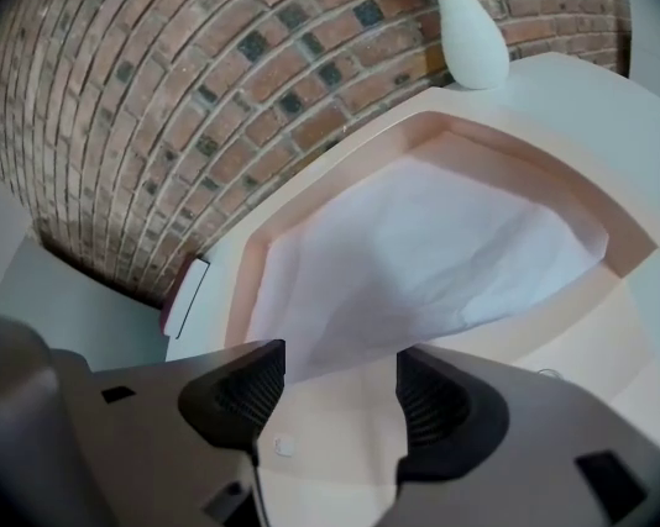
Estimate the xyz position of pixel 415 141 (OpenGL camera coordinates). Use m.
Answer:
(0.099, 0.141, -0.180)

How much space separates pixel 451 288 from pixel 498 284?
3.3cm

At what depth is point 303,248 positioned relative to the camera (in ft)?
0.76

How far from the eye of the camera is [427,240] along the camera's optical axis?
0.473 ft

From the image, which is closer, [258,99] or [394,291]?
[394,291]

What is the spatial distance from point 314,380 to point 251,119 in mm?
413

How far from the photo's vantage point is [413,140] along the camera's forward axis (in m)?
0.18

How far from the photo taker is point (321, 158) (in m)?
0.35

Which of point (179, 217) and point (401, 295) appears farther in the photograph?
point (179, 217)

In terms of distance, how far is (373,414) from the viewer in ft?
0.36

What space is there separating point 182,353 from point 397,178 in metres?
0.55

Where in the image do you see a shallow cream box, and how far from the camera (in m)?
(342,167), 0.202 m

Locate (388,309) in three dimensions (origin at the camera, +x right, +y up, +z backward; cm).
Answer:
(4.5, -3.6, -13.9)

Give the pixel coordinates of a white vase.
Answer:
(464,25)

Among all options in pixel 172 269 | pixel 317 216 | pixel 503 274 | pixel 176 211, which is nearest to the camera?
pixel 503 274

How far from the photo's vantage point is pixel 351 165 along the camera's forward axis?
7.98 inches

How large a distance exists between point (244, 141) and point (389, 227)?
1.112ft

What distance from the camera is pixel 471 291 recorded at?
10.9cm

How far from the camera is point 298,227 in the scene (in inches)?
10.18
